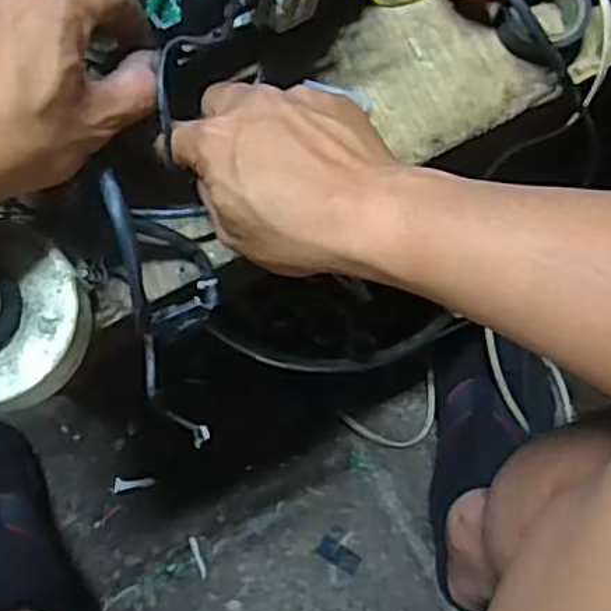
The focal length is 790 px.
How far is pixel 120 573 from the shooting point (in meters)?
0.720

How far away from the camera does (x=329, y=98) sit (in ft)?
1.226

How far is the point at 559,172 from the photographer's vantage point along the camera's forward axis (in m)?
0.533

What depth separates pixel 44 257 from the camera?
37.6 centimetres

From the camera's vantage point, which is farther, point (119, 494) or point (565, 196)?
point (119, 494)

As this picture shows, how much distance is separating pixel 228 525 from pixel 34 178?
473mm

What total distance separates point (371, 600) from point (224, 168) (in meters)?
0.515

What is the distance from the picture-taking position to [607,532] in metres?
0.280

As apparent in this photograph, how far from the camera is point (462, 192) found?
303mm

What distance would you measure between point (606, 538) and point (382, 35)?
305 mm

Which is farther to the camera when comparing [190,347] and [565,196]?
[190,347]

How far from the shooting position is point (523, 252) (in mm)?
277

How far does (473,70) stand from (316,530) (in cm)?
44.5

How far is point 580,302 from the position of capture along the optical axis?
26.0 cm

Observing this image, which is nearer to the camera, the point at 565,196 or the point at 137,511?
the point at 565,196

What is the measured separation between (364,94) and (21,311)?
22.4 cm

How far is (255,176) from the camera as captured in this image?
0.343 m

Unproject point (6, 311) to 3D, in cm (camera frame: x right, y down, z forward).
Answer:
(-14.0, 0.2, 36.5)

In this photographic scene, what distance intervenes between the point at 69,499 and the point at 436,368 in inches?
14.17

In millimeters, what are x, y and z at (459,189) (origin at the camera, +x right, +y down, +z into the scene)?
(58, -45, 306)

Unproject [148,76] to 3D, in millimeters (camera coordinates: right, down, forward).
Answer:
(-75, -109, 372)
